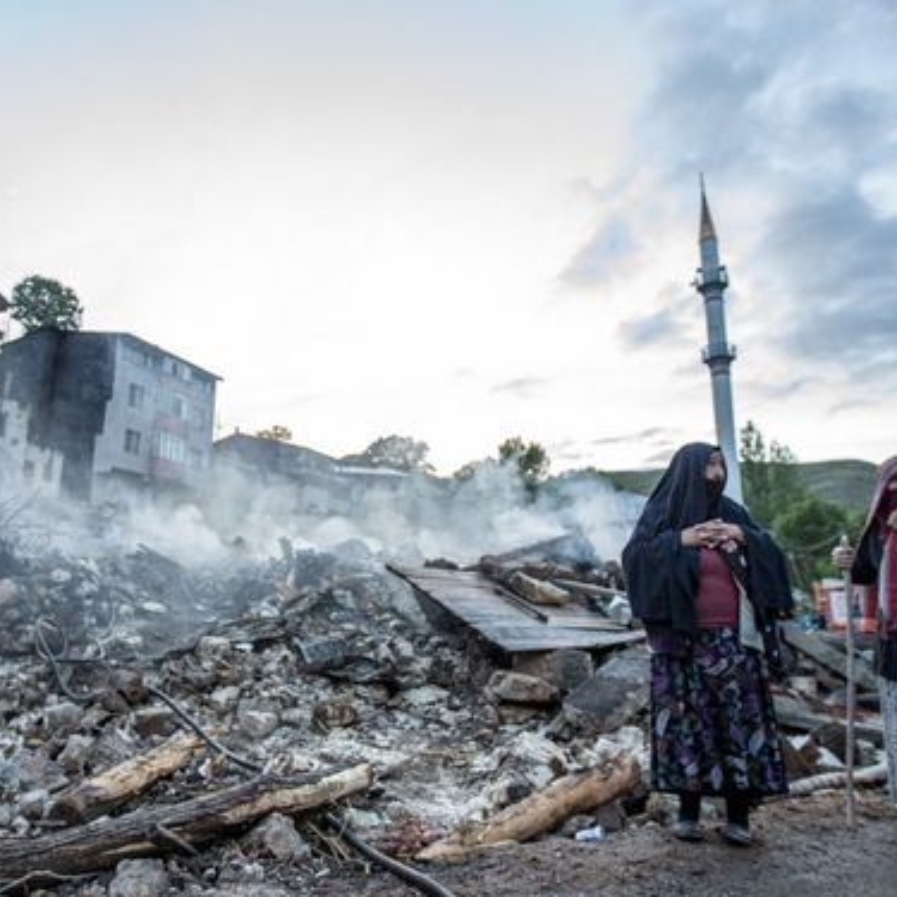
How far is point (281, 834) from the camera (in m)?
3.084
